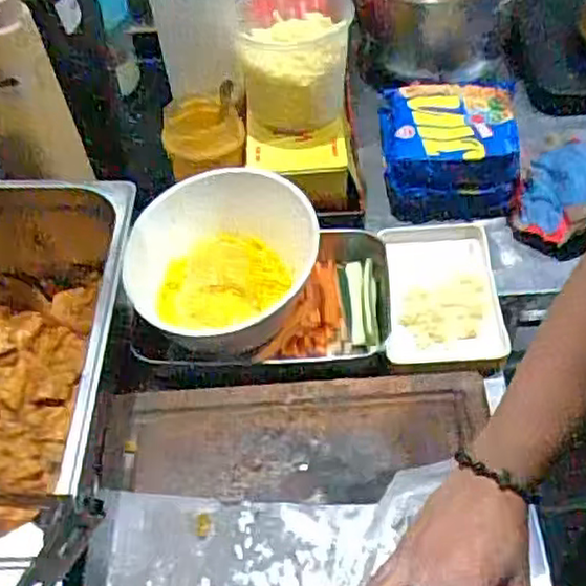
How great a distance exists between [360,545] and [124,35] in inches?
25.35

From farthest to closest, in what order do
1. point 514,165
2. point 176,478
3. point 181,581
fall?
1. point 514,165
2. point 176,478
3. point 181,581

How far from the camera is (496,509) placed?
449 mm

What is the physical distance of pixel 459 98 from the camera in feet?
2.592

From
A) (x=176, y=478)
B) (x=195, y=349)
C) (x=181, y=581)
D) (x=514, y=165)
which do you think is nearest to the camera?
(x=181, y=581)

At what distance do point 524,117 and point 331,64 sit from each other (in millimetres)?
274

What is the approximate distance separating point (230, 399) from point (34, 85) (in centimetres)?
30.6

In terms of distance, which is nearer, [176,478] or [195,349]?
[176,478]

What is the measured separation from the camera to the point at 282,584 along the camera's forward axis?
501 millimetres

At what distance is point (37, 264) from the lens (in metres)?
0.662

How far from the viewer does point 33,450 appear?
58.1cm

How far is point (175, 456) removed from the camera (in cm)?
57.2

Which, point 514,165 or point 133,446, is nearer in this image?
point 133,446

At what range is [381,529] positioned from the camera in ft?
1.693

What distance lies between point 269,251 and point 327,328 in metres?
0.092

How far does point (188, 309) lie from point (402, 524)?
10.97 inches

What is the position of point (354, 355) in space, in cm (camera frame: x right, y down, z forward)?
(5.5, 5.5, 63.8)

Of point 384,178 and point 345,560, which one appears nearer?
point 345,560

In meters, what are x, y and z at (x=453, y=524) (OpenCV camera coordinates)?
(0.101, 0.146, 0.454)

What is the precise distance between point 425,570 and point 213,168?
0.395 m

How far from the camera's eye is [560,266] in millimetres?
702

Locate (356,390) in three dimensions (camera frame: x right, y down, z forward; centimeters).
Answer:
(5.2, 7.9, 58.9)

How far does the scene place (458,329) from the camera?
655 millimetres
